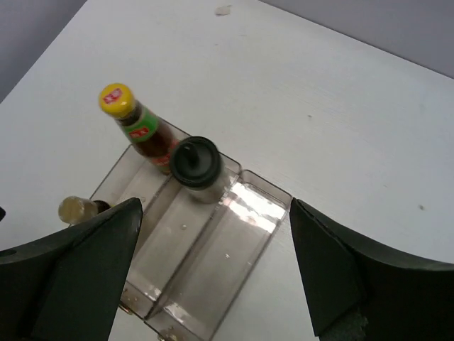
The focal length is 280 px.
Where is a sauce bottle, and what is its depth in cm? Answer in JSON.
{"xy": [150, 135], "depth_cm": 31.9}
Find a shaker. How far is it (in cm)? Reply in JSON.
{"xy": [197, 168], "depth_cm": 32.3}
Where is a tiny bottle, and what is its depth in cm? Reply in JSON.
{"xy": [76, 209], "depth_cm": 27.7}
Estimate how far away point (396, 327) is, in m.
0.06
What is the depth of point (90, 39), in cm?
53.2
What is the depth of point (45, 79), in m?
0.52
